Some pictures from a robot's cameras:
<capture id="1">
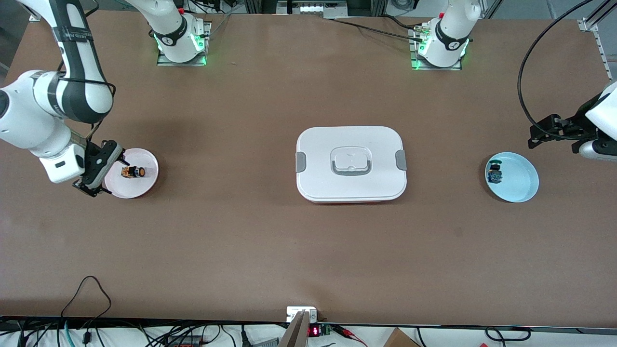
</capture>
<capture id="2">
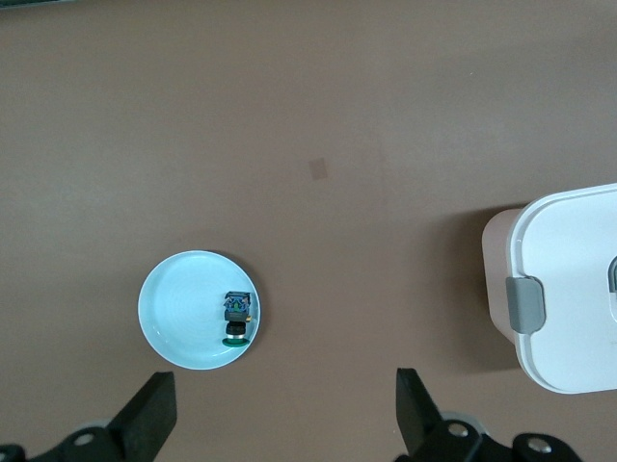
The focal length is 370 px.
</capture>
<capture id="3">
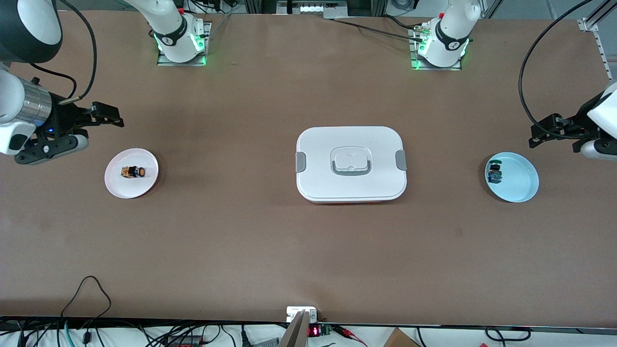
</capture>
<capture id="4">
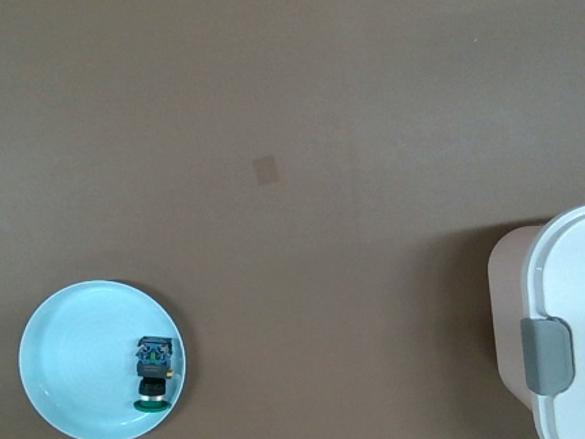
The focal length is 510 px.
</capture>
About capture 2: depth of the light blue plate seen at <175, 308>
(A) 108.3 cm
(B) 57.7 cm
(B) 57.7 cm
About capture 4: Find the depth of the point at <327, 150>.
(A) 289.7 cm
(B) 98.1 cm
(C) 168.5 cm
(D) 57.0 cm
(D) 57.0 cm
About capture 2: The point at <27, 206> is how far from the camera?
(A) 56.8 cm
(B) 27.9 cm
(A) 56.8 cm
